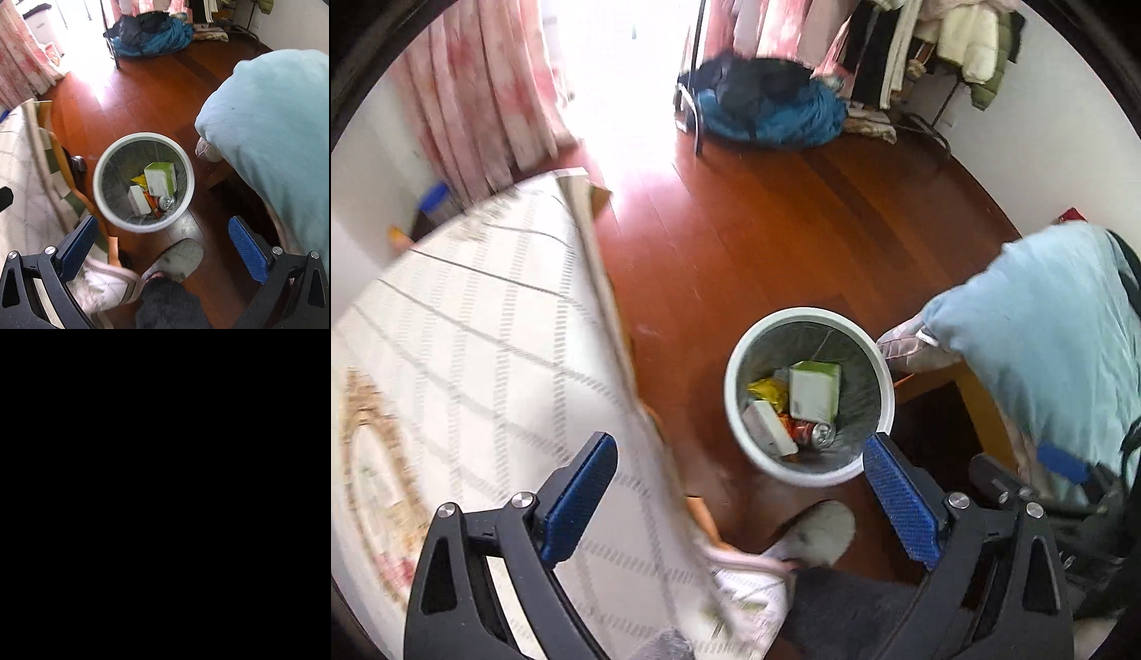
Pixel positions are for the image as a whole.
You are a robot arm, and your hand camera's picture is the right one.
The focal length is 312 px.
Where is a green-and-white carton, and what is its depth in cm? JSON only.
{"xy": [815, 391], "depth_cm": 50.1}
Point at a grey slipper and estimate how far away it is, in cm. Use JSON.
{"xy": [817, 533], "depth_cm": 50.5}
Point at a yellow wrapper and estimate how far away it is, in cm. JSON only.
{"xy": [767, 394], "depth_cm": 56.9}
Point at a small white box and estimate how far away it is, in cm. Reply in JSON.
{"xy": [770, 429], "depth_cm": 50.6}
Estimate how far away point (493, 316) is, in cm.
21.2
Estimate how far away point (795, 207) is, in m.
0.904
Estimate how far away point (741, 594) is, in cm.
24.4
